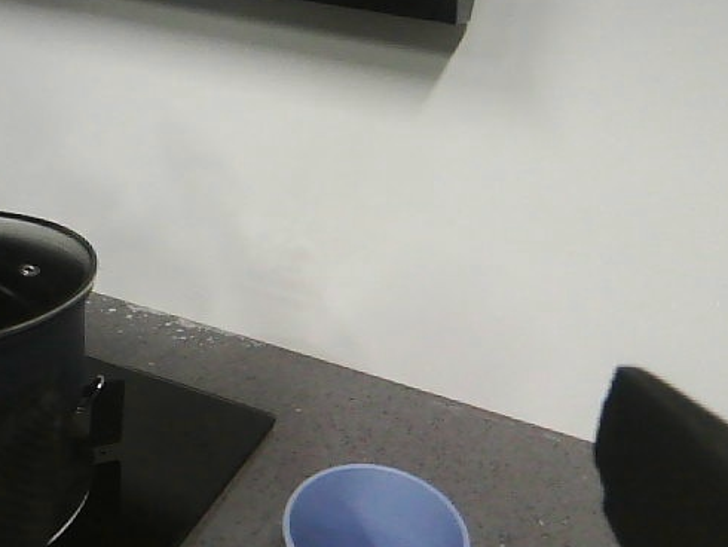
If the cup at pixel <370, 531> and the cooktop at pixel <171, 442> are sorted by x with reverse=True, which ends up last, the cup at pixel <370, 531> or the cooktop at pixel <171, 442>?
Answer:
the cooktop
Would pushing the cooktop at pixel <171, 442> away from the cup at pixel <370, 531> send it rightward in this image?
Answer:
no
